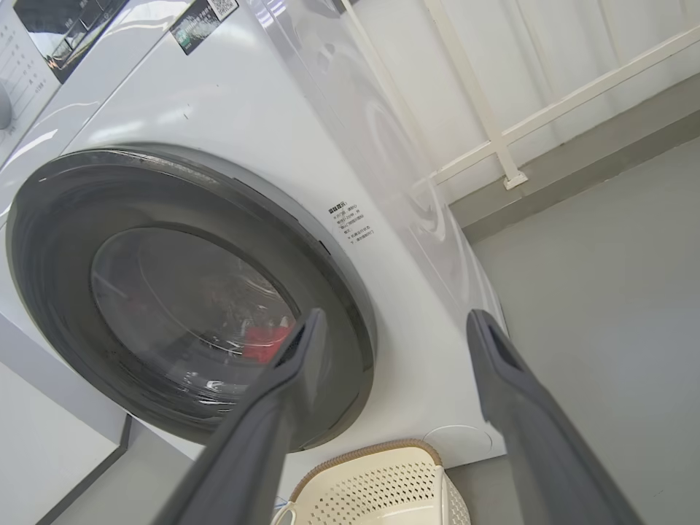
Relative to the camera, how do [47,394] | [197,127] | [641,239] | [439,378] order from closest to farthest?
[197,127], [439,378], [641,239], [47,394]

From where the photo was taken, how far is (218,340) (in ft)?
2.182

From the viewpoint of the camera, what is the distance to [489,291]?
2.665ft

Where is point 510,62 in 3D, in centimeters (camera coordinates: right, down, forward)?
(50.9, -64.1, 113.8)

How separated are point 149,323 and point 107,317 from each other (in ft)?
0.210

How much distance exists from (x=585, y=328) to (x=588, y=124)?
0.875 m

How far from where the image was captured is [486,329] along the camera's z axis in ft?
0.307

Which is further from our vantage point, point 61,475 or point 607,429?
point 61,475

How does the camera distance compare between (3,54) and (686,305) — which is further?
(686,305)

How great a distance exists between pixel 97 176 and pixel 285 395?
38.9 centimetres

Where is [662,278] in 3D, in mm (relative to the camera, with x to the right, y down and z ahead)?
(615, 30, 642)

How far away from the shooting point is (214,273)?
0.562 m

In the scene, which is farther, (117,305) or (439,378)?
(117,305)

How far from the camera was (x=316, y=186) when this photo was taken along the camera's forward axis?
1.235 ft

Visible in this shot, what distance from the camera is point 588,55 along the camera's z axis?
3.509 feet

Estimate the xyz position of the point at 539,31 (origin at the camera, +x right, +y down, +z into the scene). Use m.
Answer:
(0.575, -0.706, 1.077)

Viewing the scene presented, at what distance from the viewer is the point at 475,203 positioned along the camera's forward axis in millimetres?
1314

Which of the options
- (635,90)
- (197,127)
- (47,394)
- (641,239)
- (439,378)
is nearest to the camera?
(197,127)

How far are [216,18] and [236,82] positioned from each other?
1.93 inches

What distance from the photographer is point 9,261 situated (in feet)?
1.500

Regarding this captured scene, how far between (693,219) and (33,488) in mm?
2525

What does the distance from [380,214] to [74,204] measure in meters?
0.321

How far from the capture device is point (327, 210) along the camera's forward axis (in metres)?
0.386
